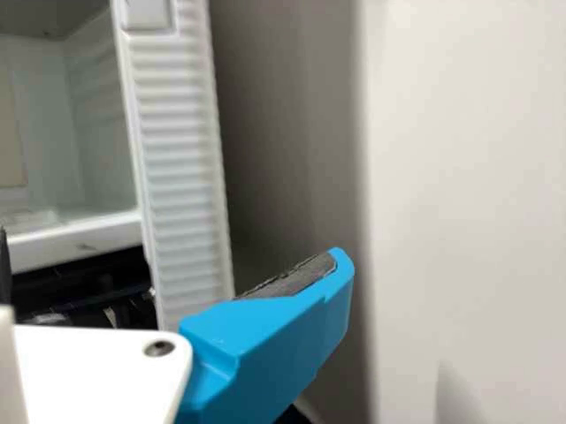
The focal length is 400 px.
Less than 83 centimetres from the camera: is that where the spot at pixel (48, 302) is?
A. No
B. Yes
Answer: B. Yes
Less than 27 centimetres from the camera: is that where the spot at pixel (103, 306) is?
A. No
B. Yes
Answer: A. No
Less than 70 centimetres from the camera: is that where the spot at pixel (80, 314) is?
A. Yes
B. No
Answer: A. Yes
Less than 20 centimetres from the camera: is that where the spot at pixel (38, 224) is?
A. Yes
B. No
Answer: B. No
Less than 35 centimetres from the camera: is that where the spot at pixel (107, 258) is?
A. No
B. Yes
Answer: A. No
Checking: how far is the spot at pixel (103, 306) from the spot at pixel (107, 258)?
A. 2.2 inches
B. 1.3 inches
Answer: A. 2.2 inches
